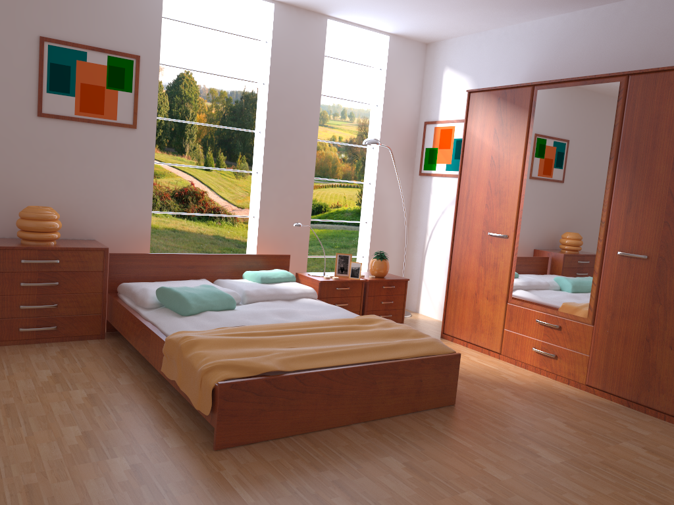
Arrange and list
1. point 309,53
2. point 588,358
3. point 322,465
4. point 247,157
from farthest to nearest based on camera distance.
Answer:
point 247,157 > point 309,53 > point 588,358 > point 322,465

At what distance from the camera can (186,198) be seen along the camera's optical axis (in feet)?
21.8

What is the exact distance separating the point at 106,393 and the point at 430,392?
5.54ft

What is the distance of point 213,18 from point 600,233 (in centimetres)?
487

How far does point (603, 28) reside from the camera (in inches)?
162

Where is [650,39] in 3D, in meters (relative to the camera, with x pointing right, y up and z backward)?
(2.07, 1.41, -3.86)

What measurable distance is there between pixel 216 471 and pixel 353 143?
18.1ft

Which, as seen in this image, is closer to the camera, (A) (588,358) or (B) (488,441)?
(B) (488,441)

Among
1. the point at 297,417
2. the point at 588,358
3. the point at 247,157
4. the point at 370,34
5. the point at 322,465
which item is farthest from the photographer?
the point at 247,157

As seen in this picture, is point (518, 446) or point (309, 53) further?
point (309, 53)

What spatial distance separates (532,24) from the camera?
4.63 metres

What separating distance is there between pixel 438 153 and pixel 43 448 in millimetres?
4148

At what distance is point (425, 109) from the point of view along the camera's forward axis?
5637 mm

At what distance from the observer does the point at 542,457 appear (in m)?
2.69

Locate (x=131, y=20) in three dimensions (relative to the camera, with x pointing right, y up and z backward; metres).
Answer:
(-1.45, 1.64, -4.12)

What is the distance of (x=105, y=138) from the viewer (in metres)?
4.13

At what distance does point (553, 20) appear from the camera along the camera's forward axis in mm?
4467

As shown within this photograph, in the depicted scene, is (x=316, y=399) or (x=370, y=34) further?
(x=370, y=34)

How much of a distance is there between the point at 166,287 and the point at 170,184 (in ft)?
10.5

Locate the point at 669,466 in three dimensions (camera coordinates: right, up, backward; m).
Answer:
(1.54, -0.99, -2.71)

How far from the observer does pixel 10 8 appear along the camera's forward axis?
371 centimetres

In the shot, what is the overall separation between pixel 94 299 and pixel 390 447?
228 centimetres

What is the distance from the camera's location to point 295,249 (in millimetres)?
5132
